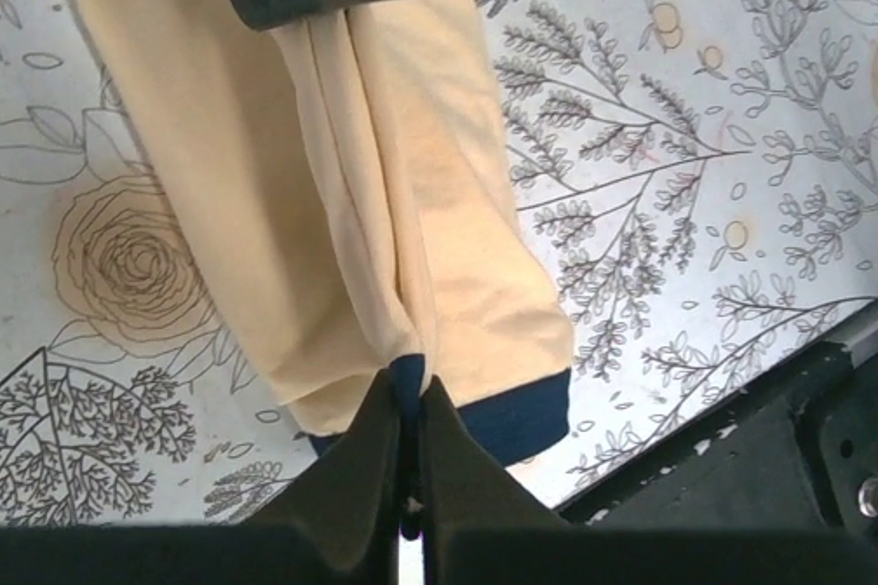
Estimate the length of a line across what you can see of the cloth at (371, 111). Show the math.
True size ≈ 8.5 cm
Edge pixels: (160, 175), (492, 76)
Size in pixels = √((492 - 160)² + (175 - 76)²) = 346 px
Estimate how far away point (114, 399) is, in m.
0.168
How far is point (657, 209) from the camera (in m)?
0.221
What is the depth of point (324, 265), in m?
0.174
